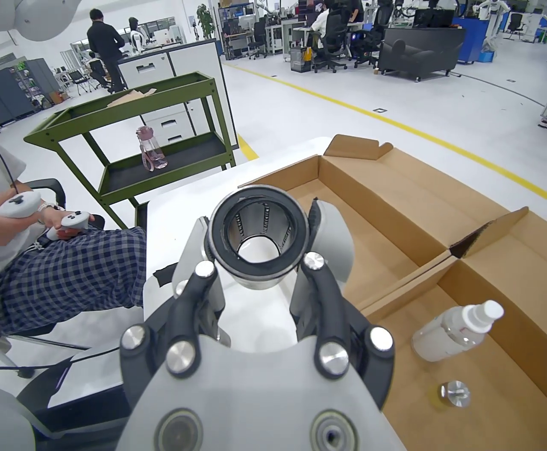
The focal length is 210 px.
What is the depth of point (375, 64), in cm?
350.3
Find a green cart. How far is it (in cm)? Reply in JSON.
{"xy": [127, 170], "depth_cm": 110.8}
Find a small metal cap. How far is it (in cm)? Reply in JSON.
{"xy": [455, 392], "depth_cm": 18.0}
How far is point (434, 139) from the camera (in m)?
1.659
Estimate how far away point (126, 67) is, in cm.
138.4
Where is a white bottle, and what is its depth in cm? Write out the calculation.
Position in the image: (452, 333)
Edges: (449, 309), (467, 350)
Span in pixels = √((467 - 449)² + (350 - 309)²) = 45 px
Physical span ≈ 4.2 cm
Depth = focal length · physical span / span in pixels = 210 · 4.2 / 45 = 19.6 cm
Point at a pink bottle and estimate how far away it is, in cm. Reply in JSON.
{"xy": [151, 149], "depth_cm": 103.4}
